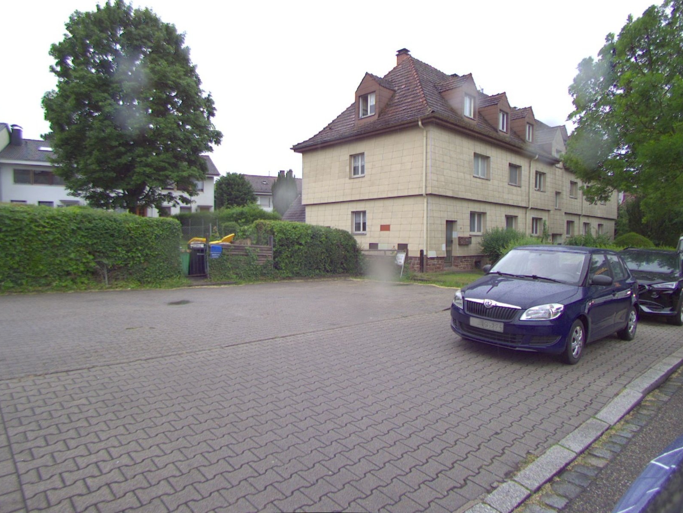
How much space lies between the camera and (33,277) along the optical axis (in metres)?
10.2

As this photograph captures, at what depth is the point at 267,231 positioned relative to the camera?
16055mm

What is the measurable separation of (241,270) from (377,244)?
24.4 feet

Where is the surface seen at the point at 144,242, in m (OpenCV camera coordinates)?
(-5.71, -0.40, 12.06)

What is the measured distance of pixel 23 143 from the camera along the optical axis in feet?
128

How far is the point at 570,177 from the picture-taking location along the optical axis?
28814mm

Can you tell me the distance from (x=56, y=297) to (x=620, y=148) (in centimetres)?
1623

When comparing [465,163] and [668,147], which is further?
[465,163]

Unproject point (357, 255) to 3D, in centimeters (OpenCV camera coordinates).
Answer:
(68, -2, 1865)

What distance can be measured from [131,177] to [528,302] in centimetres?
2628

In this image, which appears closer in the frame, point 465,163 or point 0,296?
point 0,296

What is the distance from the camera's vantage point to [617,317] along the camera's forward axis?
20.7ft

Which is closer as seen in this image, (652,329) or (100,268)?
(652,329)

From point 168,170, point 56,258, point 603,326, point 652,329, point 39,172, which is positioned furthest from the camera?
point 39,172

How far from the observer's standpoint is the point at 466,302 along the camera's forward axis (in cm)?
580

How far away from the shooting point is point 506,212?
22.5 meters

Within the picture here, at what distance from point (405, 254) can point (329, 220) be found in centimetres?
609

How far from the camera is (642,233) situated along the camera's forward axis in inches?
1186

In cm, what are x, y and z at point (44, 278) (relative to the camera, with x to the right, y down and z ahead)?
(-748, 53, 1037)

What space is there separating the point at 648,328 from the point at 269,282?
33.8ft

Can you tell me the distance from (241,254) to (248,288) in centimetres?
243

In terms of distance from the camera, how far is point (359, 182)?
65.8 feet

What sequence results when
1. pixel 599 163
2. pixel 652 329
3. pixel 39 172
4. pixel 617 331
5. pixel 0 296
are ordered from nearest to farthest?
pixel 617 331, pixel 652 329, pixel 0 296, pixel 599 163, pixel 39 172
